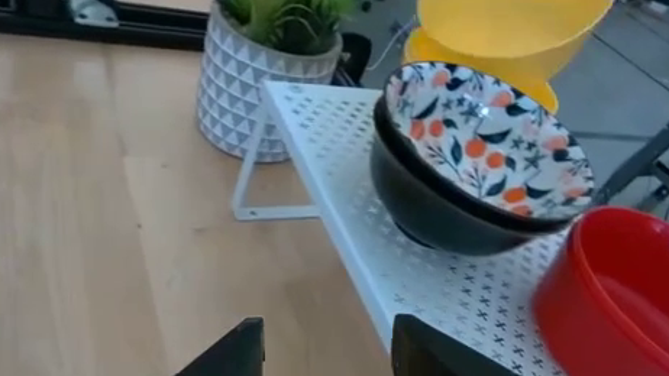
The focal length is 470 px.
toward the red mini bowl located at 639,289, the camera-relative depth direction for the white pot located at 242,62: closer
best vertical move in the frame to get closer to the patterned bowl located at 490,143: up
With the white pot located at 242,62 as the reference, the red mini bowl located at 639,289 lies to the right in the picture.
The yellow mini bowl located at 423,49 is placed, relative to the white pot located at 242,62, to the right in this shot.
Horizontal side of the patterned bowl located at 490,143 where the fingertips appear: left
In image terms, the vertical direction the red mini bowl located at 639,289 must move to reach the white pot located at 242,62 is up.
